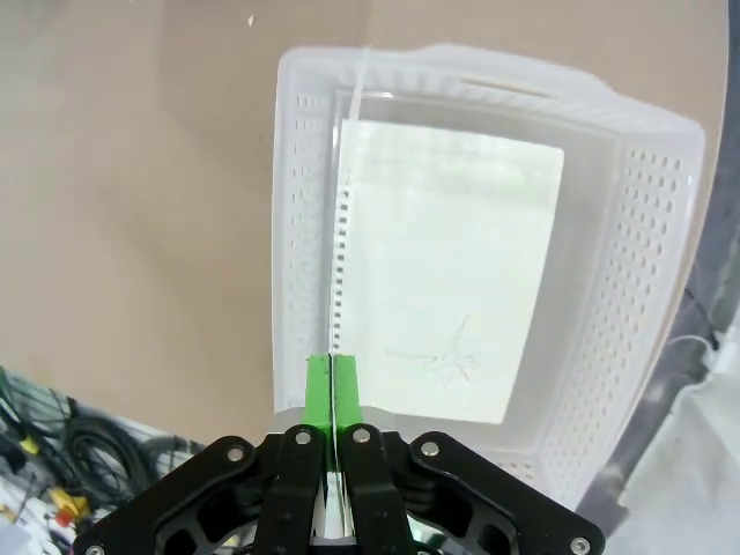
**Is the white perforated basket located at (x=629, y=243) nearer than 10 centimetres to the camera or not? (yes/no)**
no

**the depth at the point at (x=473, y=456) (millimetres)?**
97 millimetres

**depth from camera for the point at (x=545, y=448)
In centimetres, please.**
31.1 centimetres

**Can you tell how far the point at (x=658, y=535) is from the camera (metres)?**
1.043 metres

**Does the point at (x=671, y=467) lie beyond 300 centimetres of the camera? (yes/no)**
no

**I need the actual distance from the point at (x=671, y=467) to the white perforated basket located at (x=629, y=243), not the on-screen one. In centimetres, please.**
145.5 centimetres

